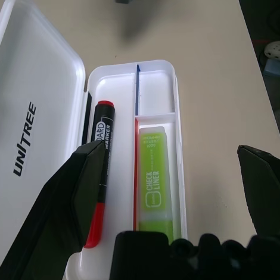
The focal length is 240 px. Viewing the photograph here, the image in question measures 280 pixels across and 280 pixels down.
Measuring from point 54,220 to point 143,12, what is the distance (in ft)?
0.935

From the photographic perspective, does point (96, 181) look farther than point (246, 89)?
No

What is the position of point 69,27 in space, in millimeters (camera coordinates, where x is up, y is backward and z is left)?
(142, -303, 88)

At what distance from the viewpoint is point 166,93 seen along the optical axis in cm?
23.2

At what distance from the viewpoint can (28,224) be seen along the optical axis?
7.2 cm

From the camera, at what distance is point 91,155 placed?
10.2 cm

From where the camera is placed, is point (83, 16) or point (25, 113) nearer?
point (25, 113)

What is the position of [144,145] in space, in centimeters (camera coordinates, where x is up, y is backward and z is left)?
(-0.4, -19.6, -0.4)

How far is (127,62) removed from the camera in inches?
10.33

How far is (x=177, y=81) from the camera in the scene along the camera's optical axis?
0.784 feet

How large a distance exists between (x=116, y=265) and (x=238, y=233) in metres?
0.142

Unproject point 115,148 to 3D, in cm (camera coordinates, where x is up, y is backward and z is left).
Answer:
(-0.7, -21.4, 2.2)

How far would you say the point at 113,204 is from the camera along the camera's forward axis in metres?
0.193

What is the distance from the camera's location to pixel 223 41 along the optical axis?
251mm

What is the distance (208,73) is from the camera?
23.8 cm

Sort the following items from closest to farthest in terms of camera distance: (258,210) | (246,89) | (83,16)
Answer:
(258,210) < (246,89) < (83,16)

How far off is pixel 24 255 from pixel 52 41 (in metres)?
0.188

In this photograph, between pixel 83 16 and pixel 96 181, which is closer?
pixel 96 181

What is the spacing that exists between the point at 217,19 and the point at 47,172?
242 millimetres

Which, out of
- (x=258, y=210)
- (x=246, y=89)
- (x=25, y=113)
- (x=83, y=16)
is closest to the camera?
(x=258, y=210)

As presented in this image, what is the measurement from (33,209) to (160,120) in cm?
15.6

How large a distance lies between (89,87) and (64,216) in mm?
178

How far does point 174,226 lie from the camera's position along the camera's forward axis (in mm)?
176
